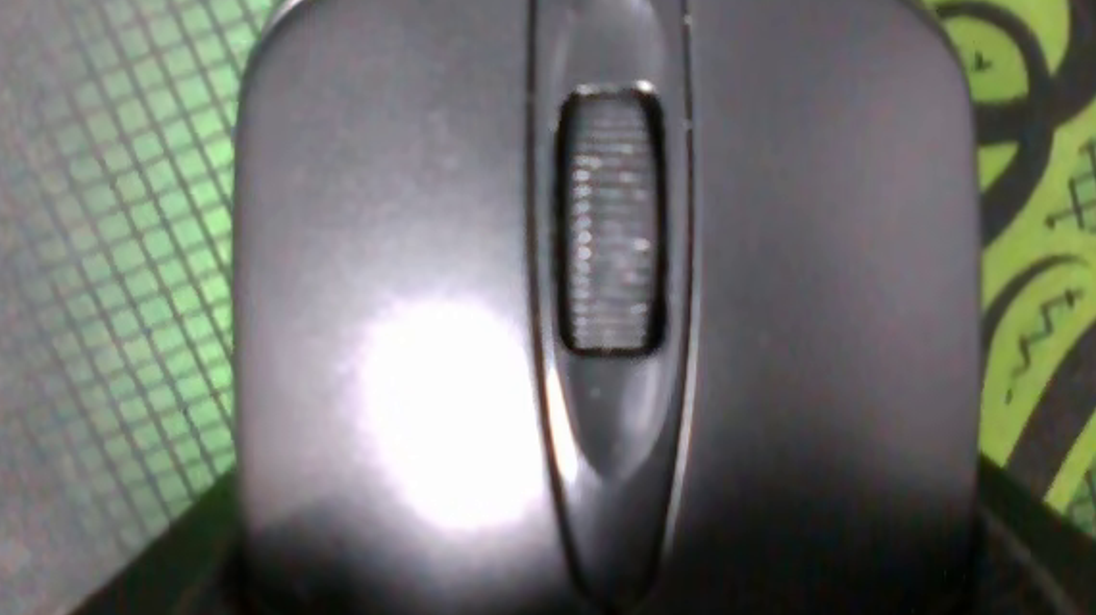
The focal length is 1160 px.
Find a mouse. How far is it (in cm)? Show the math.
Location: (604, 243)
Opposite edges: (233, 275), (977, 275)
Size in pixels = 977 - 233 = 744 px
Real size ≈ 6.0 cm
Distance = focal length · real size / size in pixels = 1160 · 6.0 / 744 = 9.4 cm
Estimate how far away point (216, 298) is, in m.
0.136
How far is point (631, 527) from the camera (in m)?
0.089
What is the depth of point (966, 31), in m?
0.134
